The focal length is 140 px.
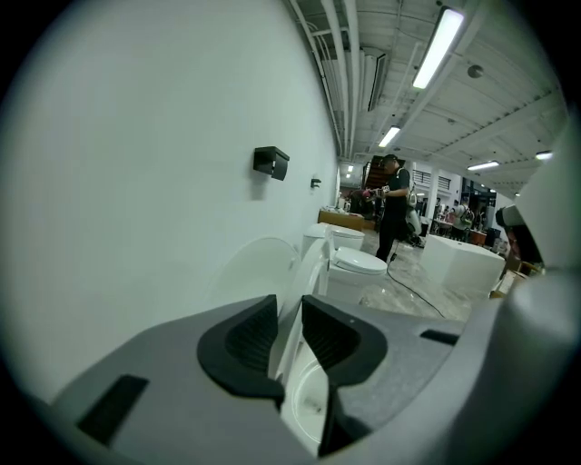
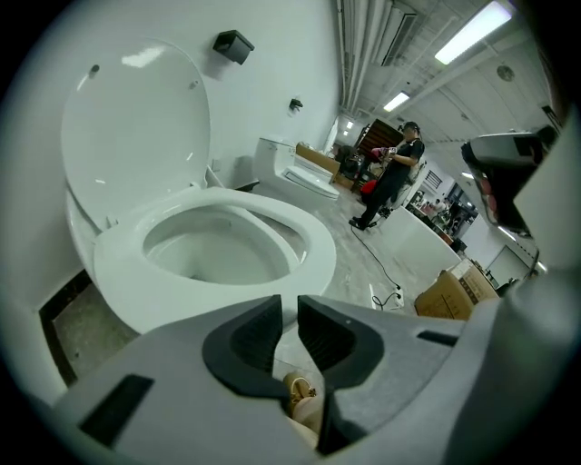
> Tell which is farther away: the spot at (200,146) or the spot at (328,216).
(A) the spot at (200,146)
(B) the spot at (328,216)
B
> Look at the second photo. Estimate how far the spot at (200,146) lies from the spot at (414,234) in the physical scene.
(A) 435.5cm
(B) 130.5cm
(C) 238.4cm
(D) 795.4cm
C
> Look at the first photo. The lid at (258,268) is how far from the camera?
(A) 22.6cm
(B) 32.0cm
A
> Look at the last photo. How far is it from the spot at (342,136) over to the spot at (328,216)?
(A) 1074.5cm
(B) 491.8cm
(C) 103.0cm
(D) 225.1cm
B
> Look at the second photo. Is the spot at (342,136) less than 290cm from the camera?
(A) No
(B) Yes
A
